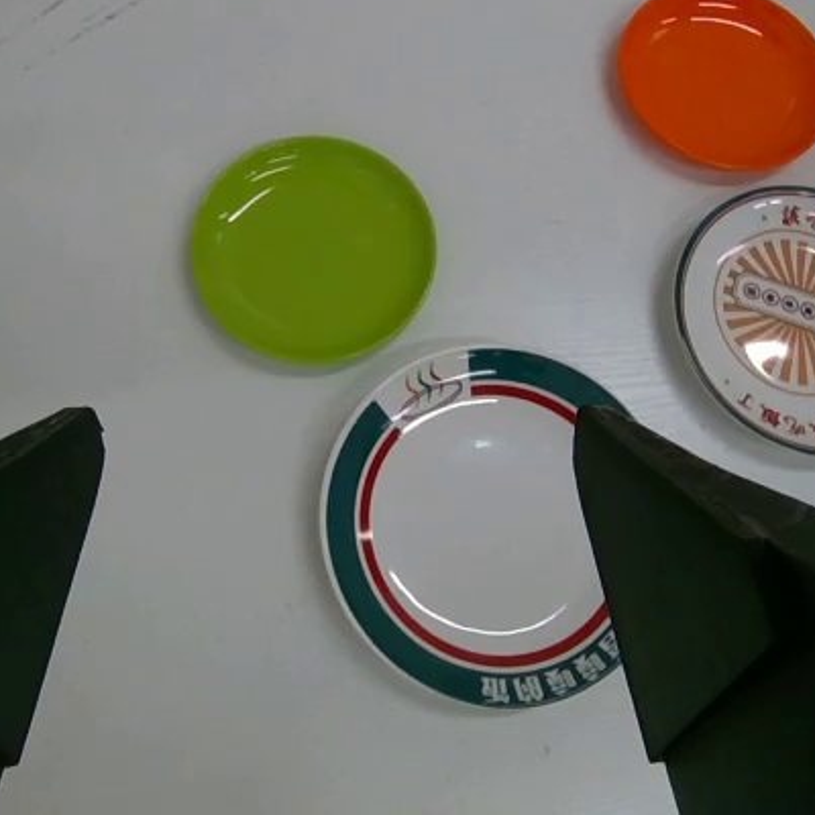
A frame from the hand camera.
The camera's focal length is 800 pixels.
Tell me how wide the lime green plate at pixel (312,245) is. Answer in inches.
6.0 inches
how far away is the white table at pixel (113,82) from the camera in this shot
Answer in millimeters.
535 millimeters
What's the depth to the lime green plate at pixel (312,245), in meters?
0.503 meters
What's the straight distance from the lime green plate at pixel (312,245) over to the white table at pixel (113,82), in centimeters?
18.1 centimeters
